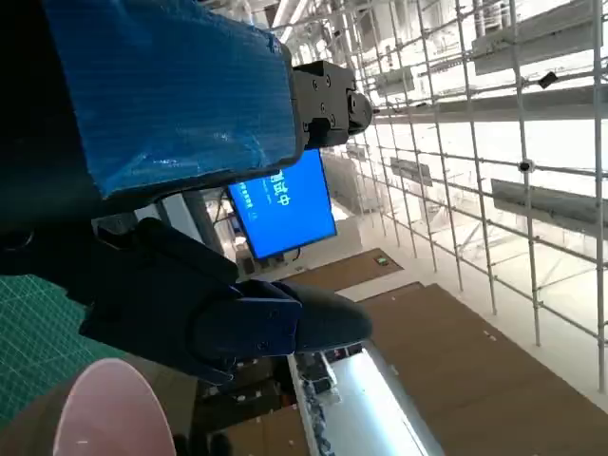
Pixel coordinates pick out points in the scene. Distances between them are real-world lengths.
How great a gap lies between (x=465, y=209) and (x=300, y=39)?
9.617 feet

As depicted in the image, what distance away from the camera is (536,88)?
2470 millimetres

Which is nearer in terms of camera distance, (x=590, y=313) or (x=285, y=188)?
(x=285, y=188)

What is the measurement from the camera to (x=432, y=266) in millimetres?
3976

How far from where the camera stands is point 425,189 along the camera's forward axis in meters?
4.180

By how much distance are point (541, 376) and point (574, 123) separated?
1620 millimetres

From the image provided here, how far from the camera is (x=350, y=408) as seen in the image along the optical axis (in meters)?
2.658

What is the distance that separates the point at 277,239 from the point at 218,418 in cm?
170.8

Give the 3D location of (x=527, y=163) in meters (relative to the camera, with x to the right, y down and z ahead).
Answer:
(1.657, -0.490, 2.724)

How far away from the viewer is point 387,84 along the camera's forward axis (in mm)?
4250

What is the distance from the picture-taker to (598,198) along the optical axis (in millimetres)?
2263

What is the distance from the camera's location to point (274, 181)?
1305 mm

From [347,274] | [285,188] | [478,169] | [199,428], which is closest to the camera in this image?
[285,188]

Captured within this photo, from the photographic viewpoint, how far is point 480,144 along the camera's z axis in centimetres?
321.9

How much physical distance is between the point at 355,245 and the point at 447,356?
7.065 ft

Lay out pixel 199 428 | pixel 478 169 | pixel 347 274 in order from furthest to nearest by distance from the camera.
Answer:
pixel 347 274 → pixel 478 169 → pixel 199 428

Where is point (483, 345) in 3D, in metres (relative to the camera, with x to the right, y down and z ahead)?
(1.328, 0.848, 2.727)

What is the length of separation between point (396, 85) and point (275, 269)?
2.571 meters

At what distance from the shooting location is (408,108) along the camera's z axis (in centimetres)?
399.8

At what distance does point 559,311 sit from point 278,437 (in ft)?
7.496

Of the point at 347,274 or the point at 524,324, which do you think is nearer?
the point at 524,324

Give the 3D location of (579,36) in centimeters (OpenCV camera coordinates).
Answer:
(155.3, -108.7, 207.1)
